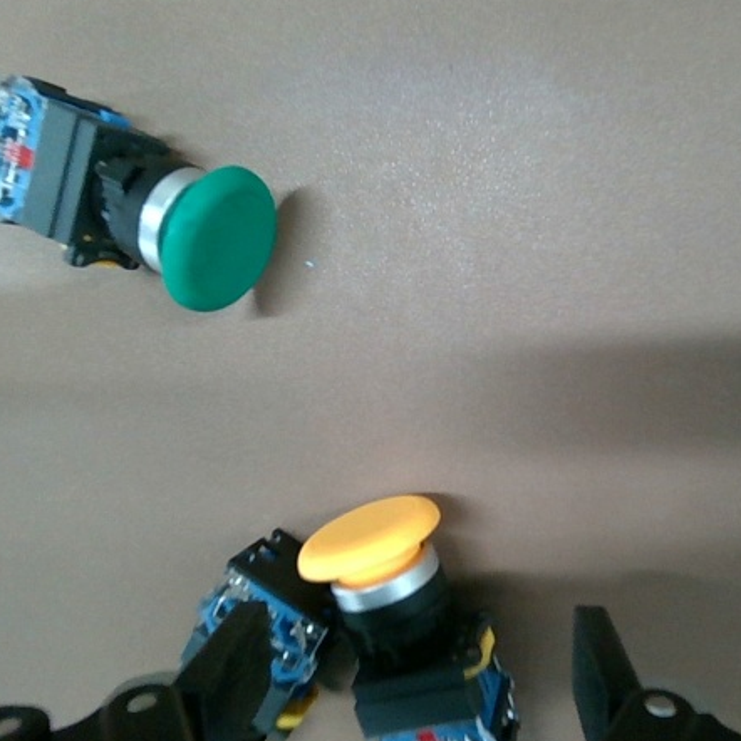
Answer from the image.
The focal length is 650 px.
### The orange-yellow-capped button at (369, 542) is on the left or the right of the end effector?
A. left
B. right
A

